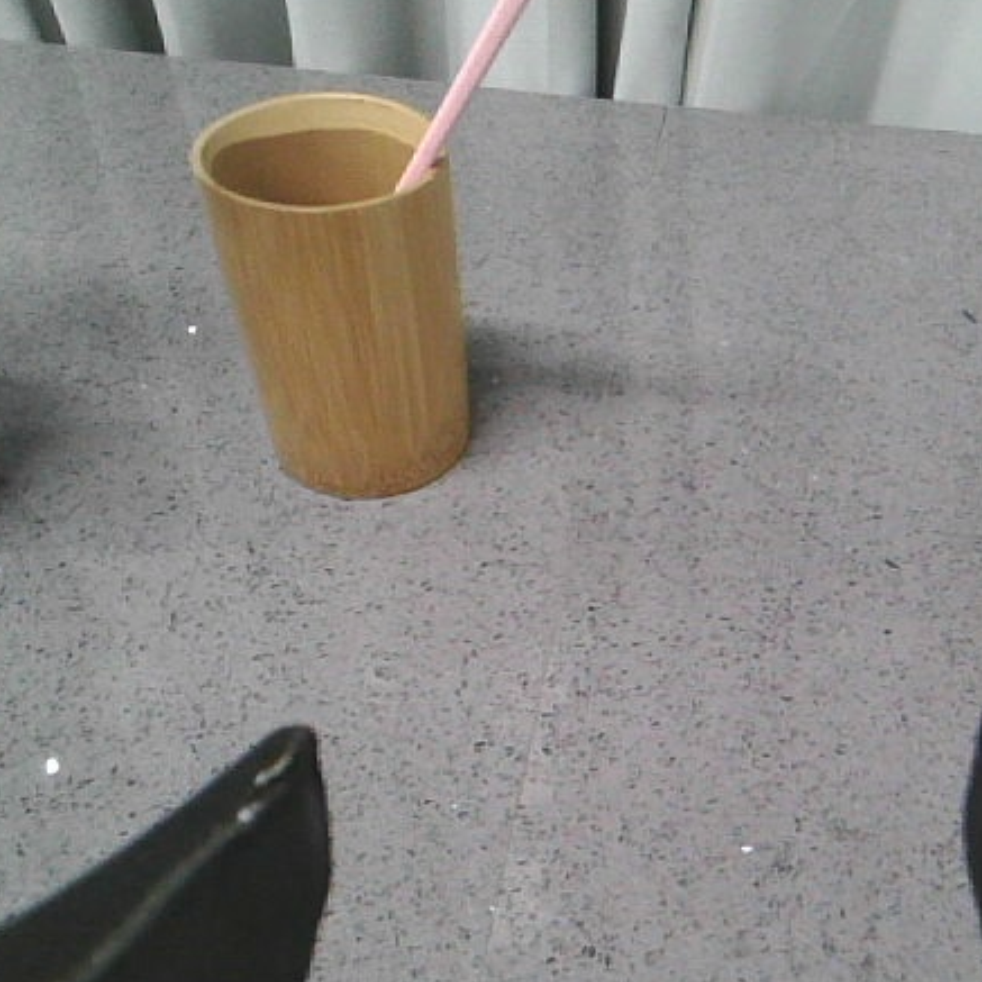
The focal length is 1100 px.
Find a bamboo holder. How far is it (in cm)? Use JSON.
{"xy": [340, 266], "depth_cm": 35.5}
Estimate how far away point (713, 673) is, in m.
0.39
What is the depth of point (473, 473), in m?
0.45
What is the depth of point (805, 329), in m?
0.53
